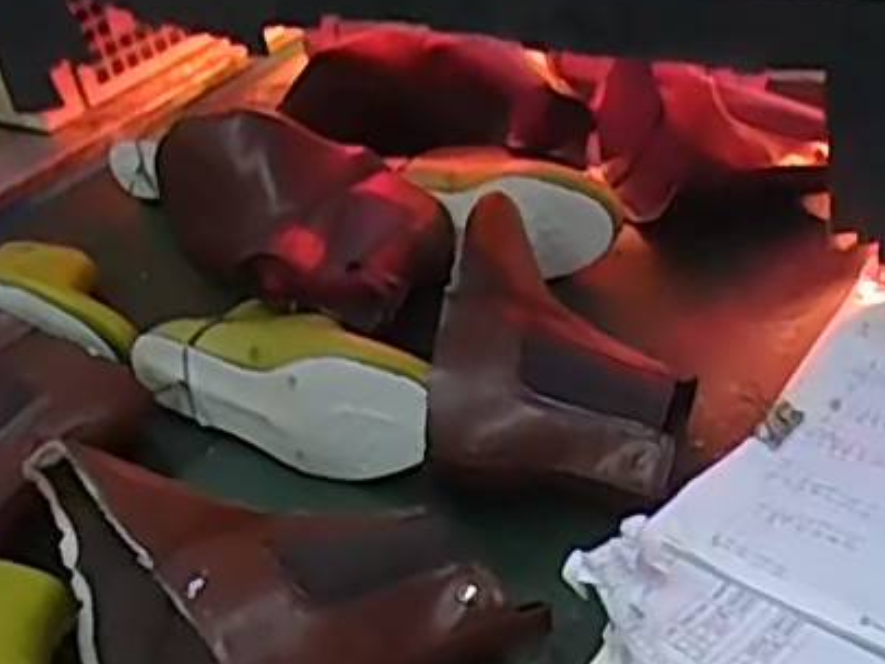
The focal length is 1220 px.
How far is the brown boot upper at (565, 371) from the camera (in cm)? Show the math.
Edge pixels: (501, 191), (501, 482)
True size: about 18.1 cm
Apparent size = 482 - 191 = 291 px
Depth = focal length * true size / apparent size = 1220 * 18.1 / 291 = 75.9 cm
